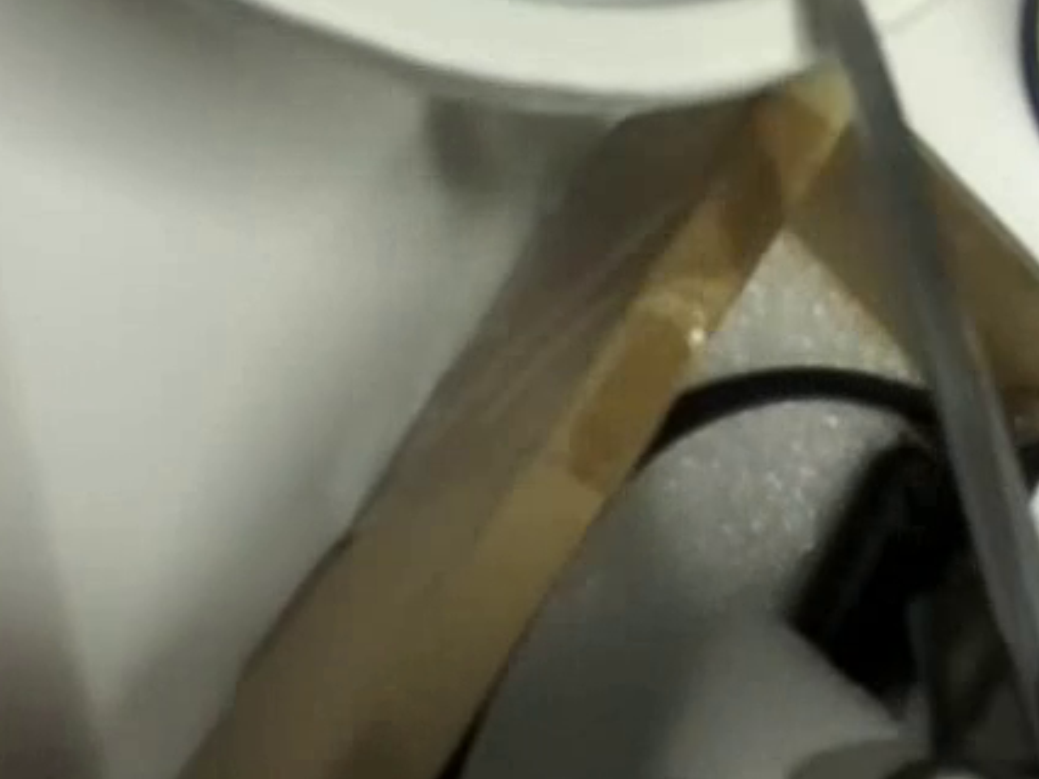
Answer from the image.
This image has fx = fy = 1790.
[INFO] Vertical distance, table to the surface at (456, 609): 4 cm
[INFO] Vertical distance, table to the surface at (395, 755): 4 cm
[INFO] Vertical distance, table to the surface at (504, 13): 7 cm
